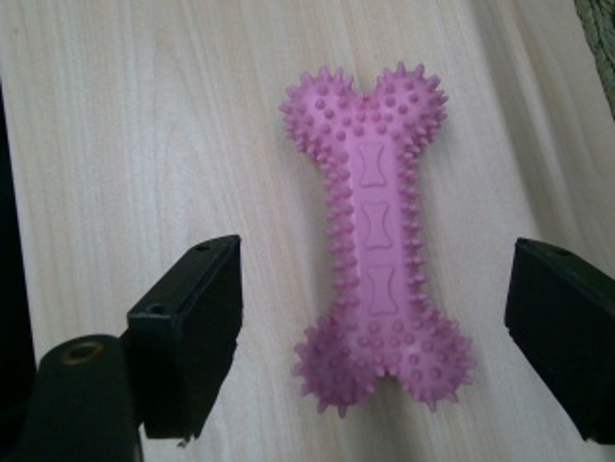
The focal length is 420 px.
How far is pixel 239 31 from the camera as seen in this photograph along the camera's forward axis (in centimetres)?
18.0

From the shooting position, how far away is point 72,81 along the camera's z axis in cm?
18.2

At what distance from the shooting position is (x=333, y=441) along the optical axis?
0.152 metres

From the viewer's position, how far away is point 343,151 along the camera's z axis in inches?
5.57

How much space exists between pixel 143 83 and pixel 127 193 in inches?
1.86

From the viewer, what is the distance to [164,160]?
0.173 m

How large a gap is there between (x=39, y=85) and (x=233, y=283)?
0.490 ft

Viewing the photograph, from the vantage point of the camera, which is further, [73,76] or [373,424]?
[73,76]

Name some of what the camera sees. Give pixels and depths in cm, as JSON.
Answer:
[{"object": "bone", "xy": [373, 239], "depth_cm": 13.4}]

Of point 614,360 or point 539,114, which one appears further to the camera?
point 539,114

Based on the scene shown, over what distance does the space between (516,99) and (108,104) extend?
16.9cm

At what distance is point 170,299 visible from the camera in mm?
73

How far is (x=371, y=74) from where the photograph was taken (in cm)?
17.3

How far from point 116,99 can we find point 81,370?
0.145 m

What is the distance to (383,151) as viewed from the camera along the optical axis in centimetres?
14.0

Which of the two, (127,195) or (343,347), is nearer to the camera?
(343,347)

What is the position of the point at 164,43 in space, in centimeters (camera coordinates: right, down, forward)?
(-6.1, -8.0, 18.1)

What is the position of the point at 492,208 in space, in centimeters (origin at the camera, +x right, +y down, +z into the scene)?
(7.3, -0.9, 16.1)
